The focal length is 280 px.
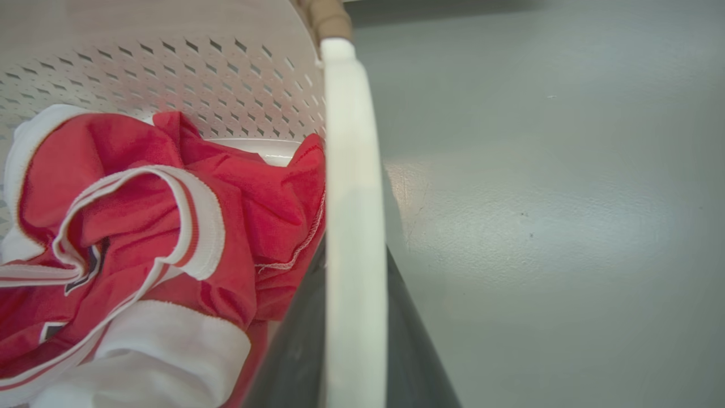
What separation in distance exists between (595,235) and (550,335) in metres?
0.066

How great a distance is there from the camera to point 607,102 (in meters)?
0.168

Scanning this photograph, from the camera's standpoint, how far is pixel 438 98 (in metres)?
0.185

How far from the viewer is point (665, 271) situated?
15.7 centimetres

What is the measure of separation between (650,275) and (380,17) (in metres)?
0.240

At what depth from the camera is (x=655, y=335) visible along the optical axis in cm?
15.8

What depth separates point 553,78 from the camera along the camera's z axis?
0.573 ft

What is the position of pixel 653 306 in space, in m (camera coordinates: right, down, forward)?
(0.171, 0.047, 0.158)

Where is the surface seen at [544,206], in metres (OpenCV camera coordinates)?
(0.110, -0.013, 0.170)

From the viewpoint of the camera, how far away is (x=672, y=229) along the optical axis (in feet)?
0.512

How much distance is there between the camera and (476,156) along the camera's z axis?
179 millimetres

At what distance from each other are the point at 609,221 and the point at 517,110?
0.086 meters

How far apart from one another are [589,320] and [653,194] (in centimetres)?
8.4

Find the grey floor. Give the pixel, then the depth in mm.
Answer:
(509,226), 172 mm

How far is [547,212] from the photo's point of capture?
16.9cm
